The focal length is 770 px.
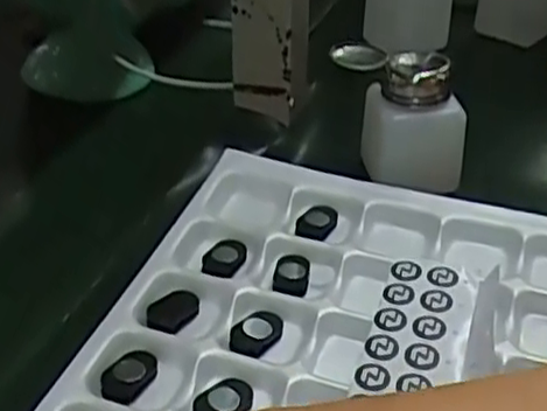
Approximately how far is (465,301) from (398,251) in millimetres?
81

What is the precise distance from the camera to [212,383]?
13.43 inches

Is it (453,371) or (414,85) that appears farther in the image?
(414,85)

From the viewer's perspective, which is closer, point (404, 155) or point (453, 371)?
point (453, 371)

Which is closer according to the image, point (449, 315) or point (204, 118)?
point (449, 315)

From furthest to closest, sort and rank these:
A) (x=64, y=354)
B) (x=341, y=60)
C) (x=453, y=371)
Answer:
1. (x=341, y=60)
2. (x=64, y=354)
3. (x=453, y=371)

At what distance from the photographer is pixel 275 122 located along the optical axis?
1.673 ft

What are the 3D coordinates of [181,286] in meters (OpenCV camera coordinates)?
(-0.046, 0.041, 0.389)

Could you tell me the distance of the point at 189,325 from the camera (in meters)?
0.378

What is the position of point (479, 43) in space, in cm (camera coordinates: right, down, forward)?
(17.1, -13.4, 64.9)

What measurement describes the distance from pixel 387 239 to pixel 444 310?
9.3cm

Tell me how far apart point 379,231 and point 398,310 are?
0.095 metres

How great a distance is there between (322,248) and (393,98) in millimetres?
97

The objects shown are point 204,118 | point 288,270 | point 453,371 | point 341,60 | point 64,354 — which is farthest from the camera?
point 204,118

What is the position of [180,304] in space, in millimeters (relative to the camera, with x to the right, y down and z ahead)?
(-46, 49, 381)

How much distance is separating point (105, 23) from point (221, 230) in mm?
223

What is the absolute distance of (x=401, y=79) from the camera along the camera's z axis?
0.433 m

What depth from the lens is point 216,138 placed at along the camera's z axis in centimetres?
50.9

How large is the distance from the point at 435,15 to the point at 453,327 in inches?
15.26

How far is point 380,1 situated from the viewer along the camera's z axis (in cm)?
64.8

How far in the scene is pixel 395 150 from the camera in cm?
45.2

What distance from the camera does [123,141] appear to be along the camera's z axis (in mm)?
557

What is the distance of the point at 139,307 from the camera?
36.8 centimetres
